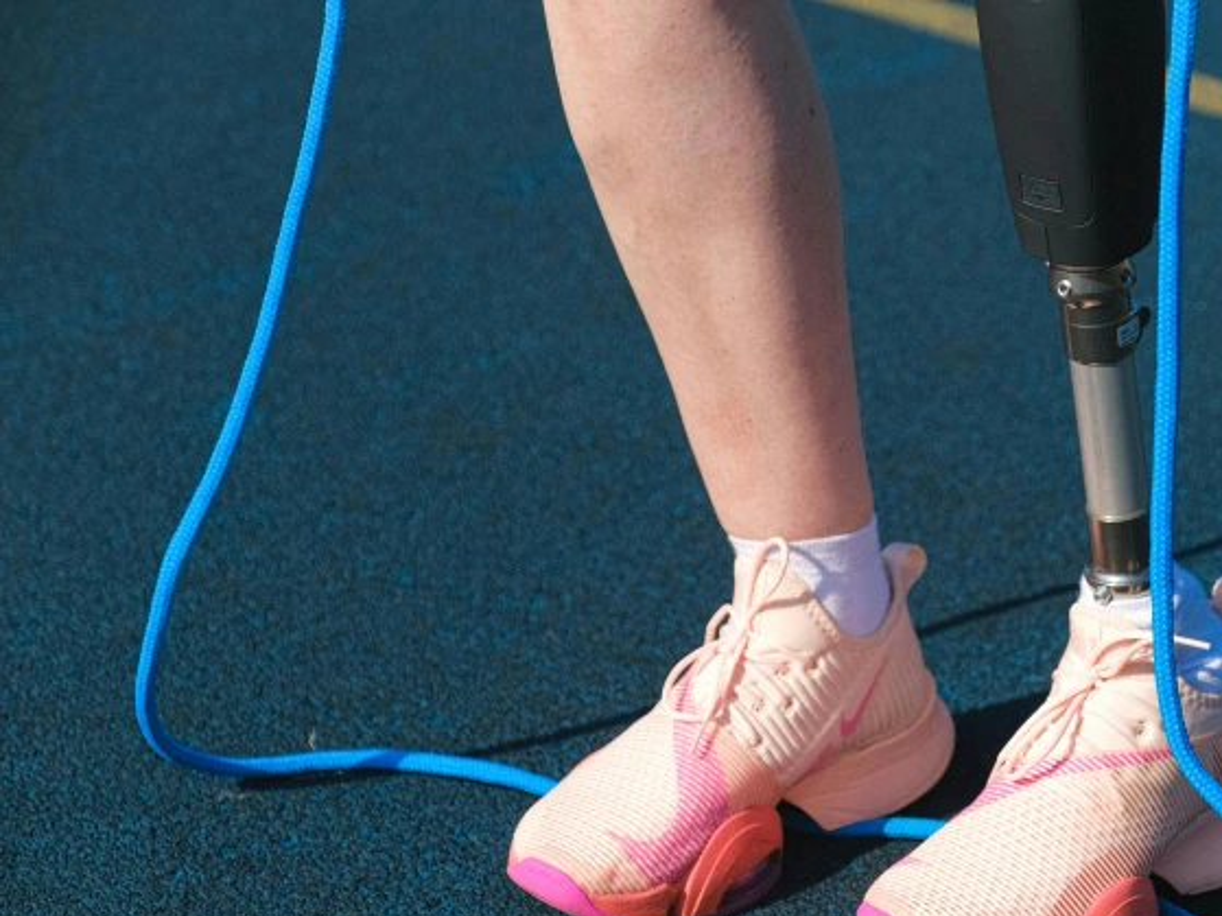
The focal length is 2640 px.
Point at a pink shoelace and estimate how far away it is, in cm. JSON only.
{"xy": [735, 654], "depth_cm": 122.9}
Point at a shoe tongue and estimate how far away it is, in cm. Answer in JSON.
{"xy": [1133, 674], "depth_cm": 119.9}
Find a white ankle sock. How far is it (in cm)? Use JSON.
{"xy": [840, 576], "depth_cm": 122.2}
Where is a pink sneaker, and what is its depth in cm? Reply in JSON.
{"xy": [1089, 825], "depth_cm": 117.8}
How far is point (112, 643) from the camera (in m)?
1.457
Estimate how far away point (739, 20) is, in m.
1.122
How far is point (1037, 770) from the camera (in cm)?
120.0
